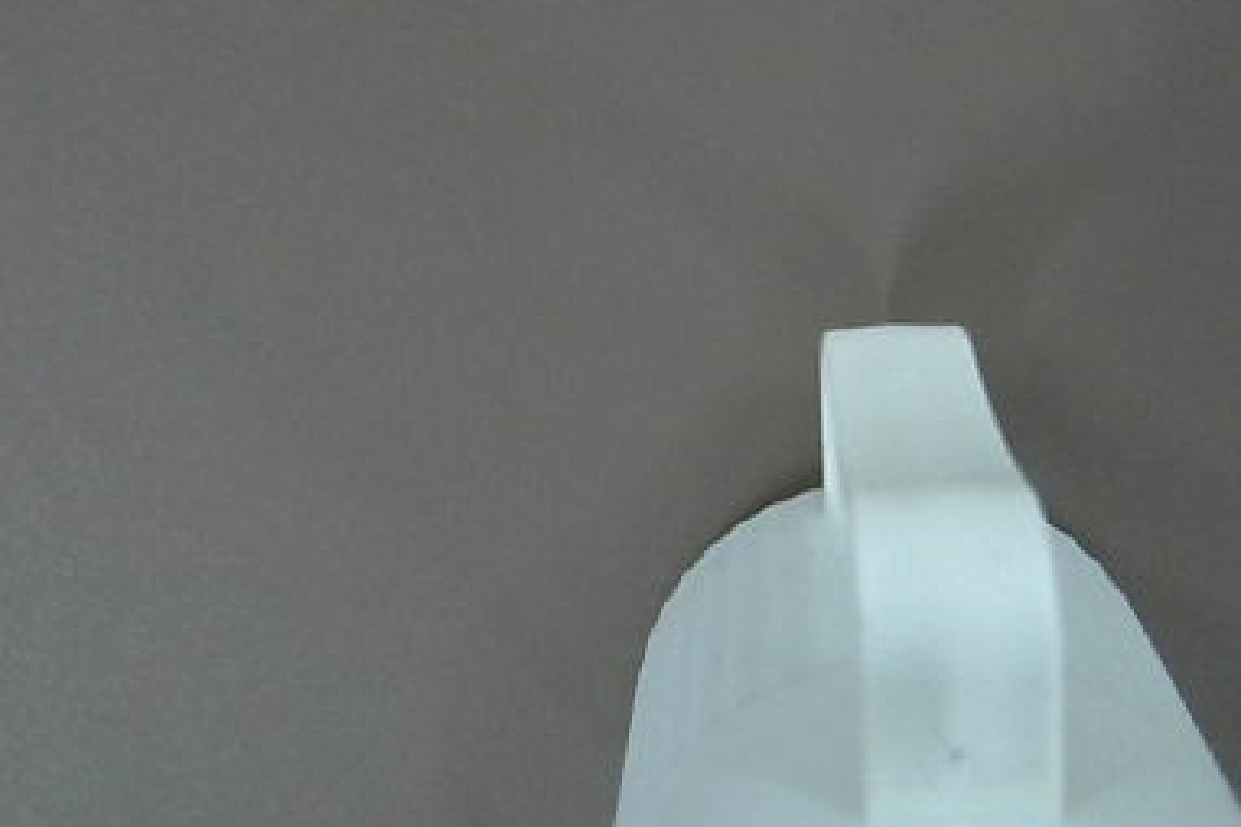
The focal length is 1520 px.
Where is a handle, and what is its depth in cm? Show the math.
Pixel: (929, 493)
Endpoints: (856, 585), (1053, 560)
Size in pixels = √((1053 - 856)² + (585 - 560)²) = 199 px
True size ≈ 1.8 cm
Depth = focal length · true size / size in pixels = 1520 · 1.8 / 199 = 13.7 cm
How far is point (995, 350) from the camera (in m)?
0.216
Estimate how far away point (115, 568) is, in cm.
23.8
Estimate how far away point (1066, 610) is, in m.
0.192
